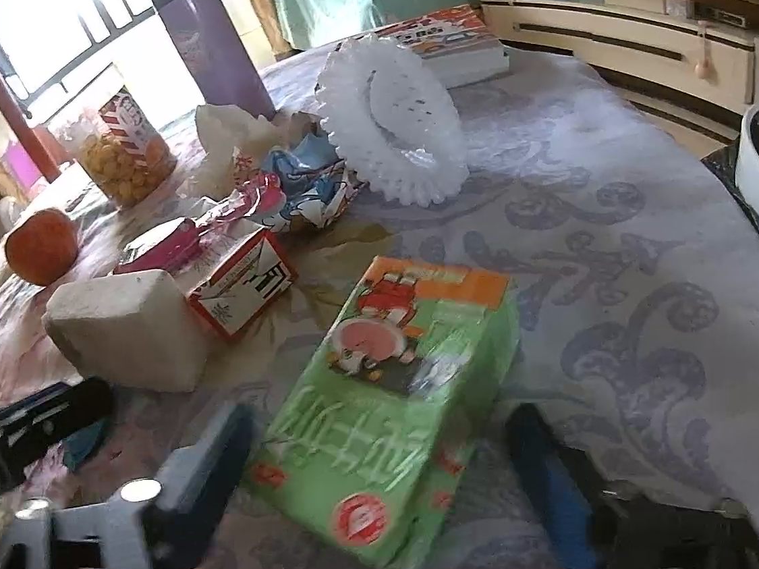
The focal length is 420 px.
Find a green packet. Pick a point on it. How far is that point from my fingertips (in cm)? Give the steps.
Where the fingertips would meet: at (381, 414), depth ≈ 12.9 cm
Green packet: at (397, 394), depth ≈ 9.3 cm
Forward = object depth − fingertip depth = 9.3 − 12.9 = -3.6 cm
Right of the fingertips ≈ 0.3 cm
Down from the fingertips ≈ -1.5 cm
Total distance = √(forward² + right² + down²) = √((-3.6)² + 0.3² + (-1.5)²) = 3.9 cm
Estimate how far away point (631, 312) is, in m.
0.117
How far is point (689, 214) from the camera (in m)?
0.129
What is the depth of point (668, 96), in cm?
93.3
